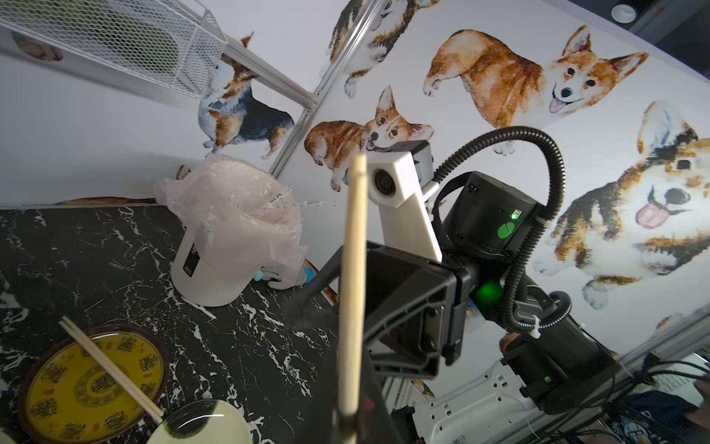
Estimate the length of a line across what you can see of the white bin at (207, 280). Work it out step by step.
True size ≈ 13.9 cm
Edges: (176, 258), (235, 298)
Size in the image = √((235 − 176)² + (298 − 258)²) = 71 px
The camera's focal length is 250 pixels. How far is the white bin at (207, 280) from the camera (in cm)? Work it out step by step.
Depth = focal length × true size / size in the image = 250 × 13.9 / 71 = 48.9 cm
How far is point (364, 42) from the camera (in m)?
0.78
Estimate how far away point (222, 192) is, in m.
0.42
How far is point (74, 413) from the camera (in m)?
0.31
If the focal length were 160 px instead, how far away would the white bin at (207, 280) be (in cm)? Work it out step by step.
Depth = focal length × true size / size in the image = 160 × 13.9 / 71 = 31.3 cm
